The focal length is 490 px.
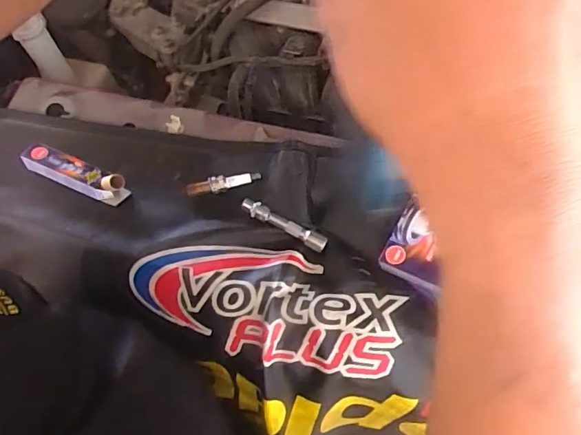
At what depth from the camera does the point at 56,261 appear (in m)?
0.507

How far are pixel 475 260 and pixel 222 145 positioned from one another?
42.2 cm

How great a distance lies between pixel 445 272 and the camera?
14.6 cm

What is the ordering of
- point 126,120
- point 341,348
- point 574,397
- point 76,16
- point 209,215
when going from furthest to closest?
point 76,16 > point 126,120 > point 209,215 > point 341,348 > point 574,397

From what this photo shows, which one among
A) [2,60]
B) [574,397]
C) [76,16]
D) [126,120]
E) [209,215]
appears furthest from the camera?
[76,16]

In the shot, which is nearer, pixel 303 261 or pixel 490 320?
pixel 490 320

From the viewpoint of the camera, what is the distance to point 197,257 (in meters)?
0.478

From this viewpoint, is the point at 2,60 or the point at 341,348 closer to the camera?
the point at 341,348

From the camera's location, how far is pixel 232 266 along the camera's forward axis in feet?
1.555

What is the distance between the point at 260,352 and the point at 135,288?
140 mm

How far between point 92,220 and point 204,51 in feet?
1.070

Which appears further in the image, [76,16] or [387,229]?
[76,16]

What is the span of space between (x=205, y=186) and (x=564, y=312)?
1.344 ft

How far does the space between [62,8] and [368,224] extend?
21.26 inches

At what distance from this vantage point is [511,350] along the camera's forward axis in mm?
145

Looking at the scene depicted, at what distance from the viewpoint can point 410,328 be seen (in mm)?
441

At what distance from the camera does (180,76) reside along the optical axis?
0.675m

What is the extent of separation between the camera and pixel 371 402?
1.628ft

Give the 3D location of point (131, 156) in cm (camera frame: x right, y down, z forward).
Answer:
(-17.3, -6.7, 53.9)

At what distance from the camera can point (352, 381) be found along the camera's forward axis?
0.468m

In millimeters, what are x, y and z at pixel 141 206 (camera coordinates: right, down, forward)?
(-155, -11, 512)

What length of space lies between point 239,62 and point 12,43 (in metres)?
0.287

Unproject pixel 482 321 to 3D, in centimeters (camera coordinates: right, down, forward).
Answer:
(5.6, 3.0, 14.4)
